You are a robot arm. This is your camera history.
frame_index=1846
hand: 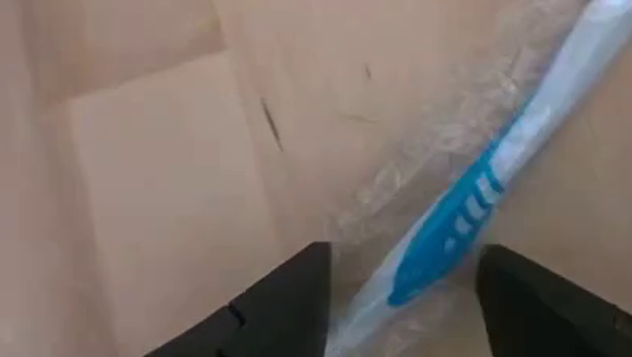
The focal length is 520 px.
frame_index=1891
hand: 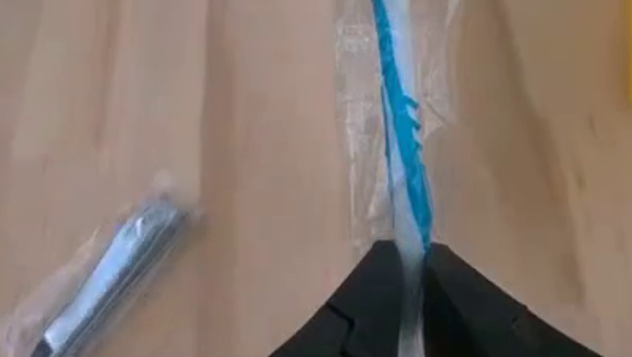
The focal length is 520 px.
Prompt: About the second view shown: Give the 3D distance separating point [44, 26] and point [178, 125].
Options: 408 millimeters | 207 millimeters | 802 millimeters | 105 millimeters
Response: 105 millimeters

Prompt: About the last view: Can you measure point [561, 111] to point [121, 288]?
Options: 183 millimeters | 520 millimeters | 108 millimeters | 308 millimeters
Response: 183 millimeters

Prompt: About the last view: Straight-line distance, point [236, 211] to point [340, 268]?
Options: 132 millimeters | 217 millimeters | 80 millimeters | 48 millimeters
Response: 48 millimeters

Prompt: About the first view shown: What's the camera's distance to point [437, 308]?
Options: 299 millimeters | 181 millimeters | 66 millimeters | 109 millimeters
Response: 109 millimeters

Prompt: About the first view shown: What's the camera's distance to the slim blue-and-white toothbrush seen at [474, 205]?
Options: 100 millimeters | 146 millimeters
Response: 100 millimeters

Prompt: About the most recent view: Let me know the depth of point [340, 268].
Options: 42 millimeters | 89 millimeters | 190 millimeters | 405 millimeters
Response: 190 millimeters

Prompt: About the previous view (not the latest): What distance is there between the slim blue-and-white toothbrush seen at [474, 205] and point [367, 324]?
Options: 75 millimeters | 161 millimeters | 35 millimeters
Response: 35 millimeters

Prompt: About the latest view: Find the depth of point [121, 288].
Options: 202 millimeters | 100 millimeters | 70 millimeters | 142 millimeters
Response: 202 millimeters

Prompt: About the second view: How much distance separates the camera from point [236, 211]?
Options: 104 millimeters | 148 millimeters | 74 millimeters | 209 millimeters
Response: 209 millimeters

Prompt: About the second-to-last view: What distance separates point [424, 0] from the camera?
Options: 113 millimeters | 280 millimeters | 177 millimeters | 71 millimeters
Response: 113 millimeters

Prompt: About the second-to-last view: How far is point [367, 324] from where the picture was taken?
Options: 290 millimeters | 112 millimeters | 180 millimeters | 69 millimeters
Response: 112 millimeters

